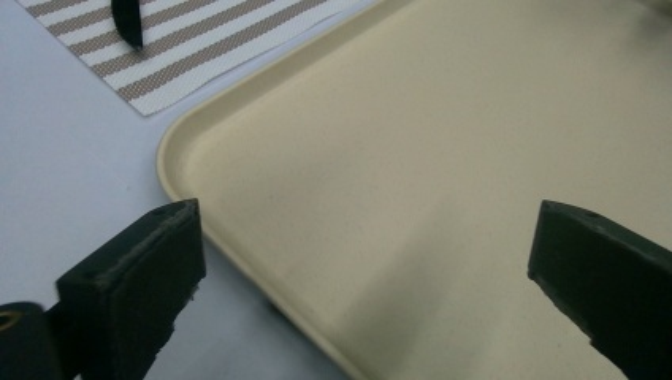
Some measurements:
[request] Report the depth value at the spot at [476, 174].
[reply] 17.1 centimetres.
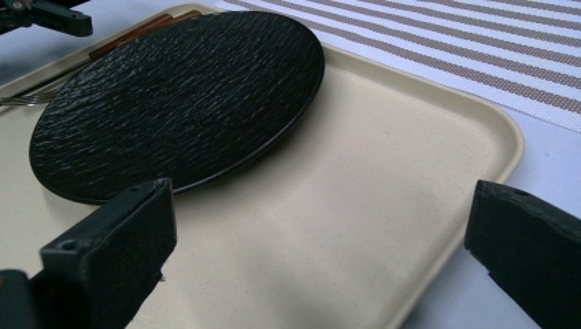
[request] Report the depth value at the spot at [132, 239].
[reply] 6.4 centimetres.
